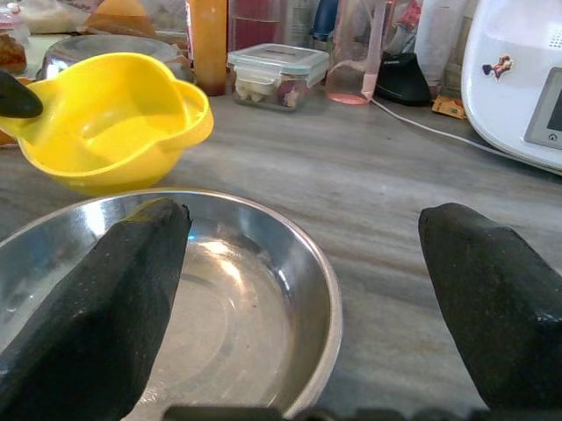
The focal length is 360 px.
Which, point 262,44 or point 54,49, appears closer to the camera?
point 54,49

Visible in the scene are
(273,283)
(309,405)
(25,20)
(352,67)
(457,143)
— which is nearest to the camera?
(309,405)

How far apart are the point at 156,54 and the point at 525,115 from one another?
0.399 meters

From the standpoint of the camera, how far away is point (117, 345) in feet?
0.199

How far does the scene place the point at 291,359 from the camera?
0.487ft

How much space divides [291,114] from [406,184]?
194 millimetres

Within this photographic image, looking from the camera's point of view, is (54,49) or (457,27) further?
(457,27)

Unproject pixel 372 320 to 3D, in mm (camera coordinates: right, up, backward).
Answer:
(47, -59, -181)

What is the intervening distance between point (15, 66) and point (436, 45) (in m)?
0.557

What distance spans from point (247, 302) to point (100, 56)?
0.200m

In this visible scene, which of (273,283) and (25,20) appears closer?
(273,283)

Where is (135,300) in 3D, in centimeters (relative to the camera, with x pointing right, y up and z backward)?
(-2.7, -1.8, -6.5)

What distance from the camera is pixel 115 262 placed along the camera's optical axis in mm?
64

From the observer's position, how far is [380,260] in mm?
223

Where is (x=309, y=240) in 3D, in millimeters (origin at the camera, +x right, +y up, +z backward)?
(15, -19, -184)

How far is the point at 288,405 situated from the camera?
0.400 ft

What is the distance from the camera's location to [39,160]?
0.712 ft

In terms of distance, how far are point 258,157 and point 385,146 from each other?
0.150 m

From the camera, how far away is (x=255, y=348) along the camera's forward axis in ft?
0.508

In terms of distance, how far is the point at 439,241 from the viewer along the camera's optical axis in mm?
91

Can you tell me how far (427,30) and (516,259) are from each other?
1.828 feet

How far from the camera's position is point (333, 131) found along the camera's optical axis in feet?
1.374

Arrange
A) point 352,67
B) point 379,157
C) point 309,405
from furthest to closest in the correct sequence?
point 352,67 → point 379,157 → point 309,405
